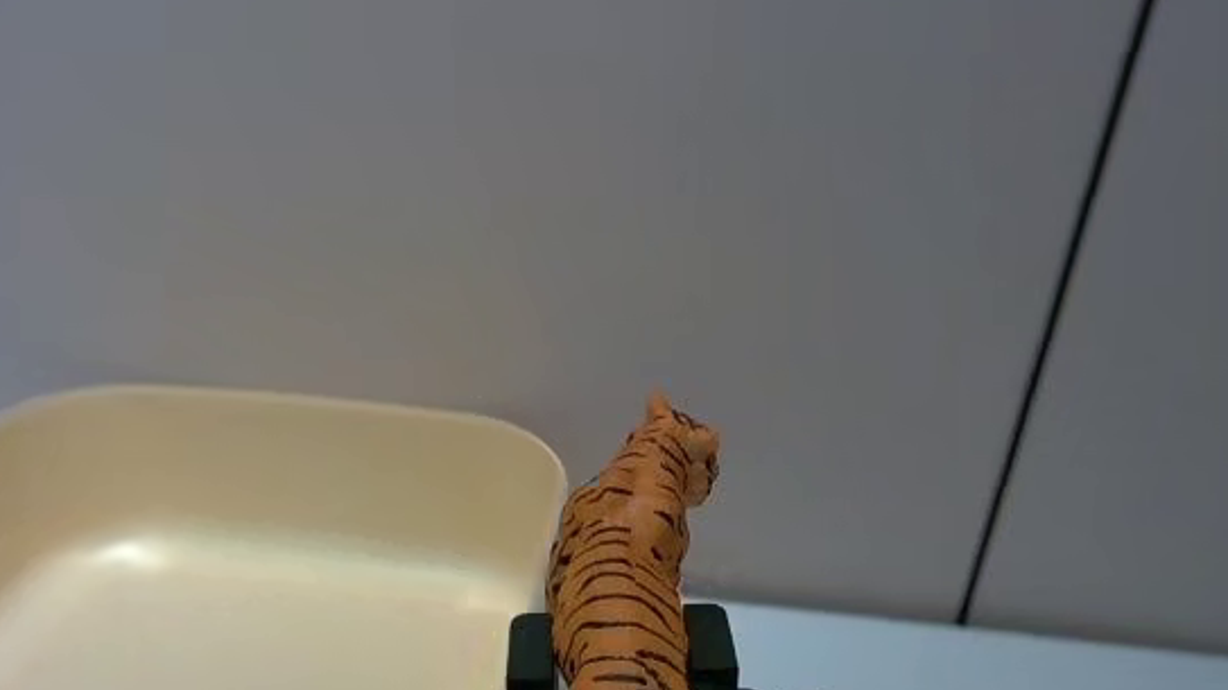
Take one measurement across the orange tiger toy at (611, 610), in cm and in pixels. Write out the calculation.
Actual span ≈ 2.5 cm
Endpoints: (547, 607), (684, 615)
Span in pixels = √((684 - 547)² + (615 - 607)²) = 137 px
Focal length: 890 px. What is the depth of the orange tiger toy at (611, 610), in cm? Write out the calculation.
Depth = focal length × actual span / span in pixels = 890 × 2.5 / 137 = 16.2 cm
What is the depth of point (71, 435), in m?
0.39
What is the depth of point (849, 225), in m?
0.30
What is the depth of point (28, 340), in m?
0.40
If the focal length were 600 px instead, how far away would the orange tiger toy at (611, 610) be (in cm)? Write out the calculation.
Depth = focal length × actual span / span in pixels = 600 × 2.5 / 137 = 10.9 cm
